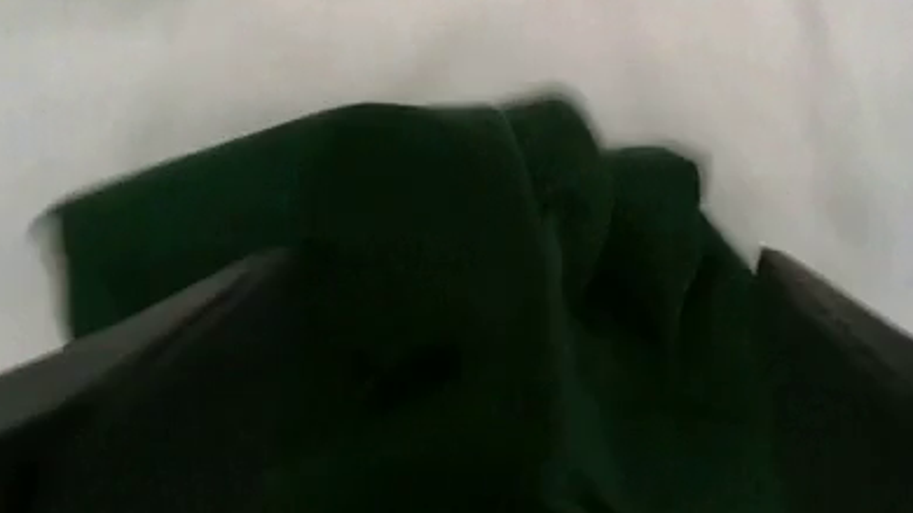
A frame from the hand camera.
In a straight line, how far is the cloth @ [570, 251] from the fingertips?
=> ~6.1 centimeters
